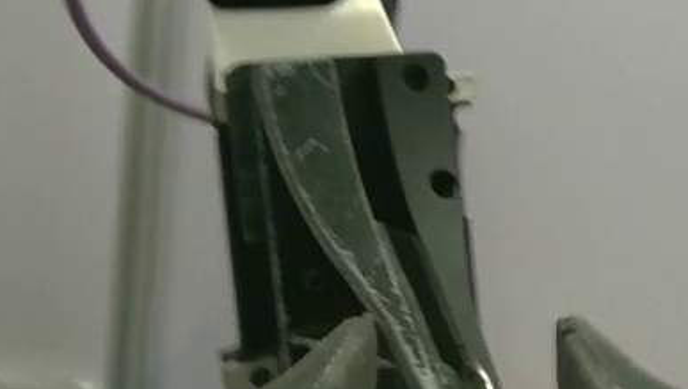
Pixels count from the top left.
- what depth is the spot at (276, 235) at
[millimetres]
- 216 millimetres
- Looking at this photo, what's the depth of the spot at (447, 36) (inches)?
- 29.6 inches
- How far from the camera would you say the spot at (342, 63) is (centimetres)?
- 22.2 centimetres
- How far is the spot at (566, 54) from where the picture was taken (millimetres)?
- 732 millimetres
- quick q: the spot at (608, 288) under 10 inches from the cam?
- No
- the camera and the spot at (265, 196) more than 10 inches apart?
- No
